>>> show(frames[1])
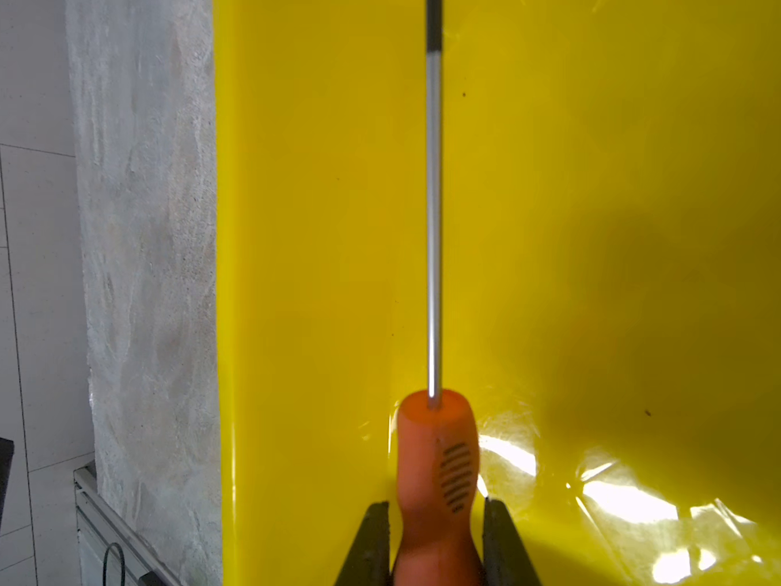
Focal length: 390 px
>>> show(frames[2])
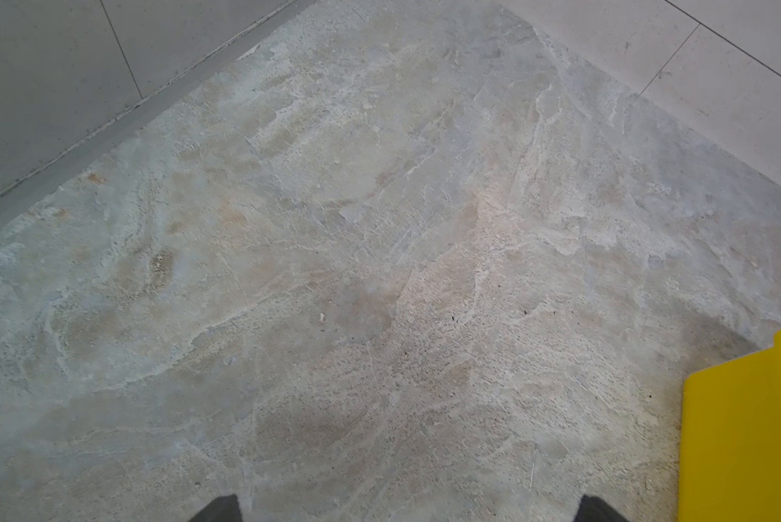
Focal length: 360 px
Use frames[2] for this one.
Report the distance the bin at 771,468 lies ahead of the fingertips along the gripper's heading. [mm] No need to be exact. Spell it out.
Sixty-six millimetres
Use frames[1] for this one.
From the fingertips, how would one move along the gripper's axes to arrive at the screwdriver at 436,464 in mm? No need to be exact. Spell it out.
Zero millimetres to the left / twenty-seven millimetres up / eight millimetres back
